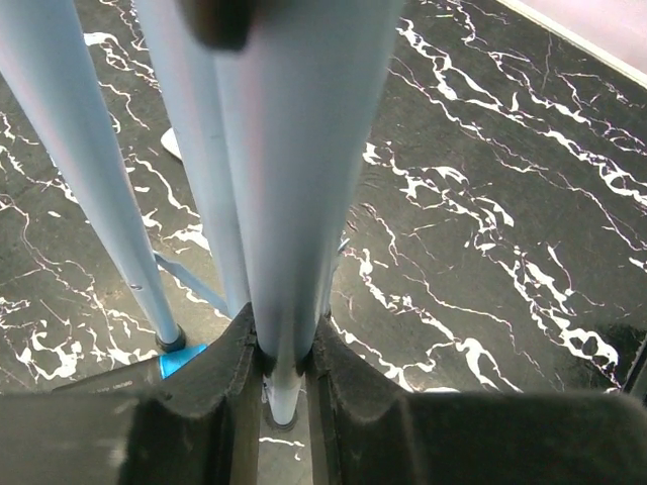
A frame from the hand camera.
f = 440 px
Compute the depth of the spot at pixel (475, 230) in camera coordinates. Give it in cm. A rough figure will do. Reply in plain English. The camera is separated from the spot at pixel (475, 230) by 37 centimeters.
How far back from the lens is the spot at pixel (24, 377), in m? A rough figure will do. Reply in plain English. The camera sees the spot at pixel (24, 377) at a depth of 0.28 meters.
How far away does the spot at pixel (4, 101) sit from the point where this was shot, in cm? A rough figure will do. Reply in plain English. The spot at pixel (4, 101) is at a depth of 35 centimeters.
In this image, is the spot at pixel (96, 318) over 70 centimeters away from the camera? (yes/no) No.
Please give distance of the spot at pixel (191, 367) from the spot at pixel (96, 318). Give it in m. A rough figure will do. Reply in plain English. Straight-line distance, the spot at pixel (191, 367) to the spot at pixel (96, 318): 0.26 meters.
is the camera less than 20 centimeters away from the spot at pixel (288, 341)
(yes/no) Yes.
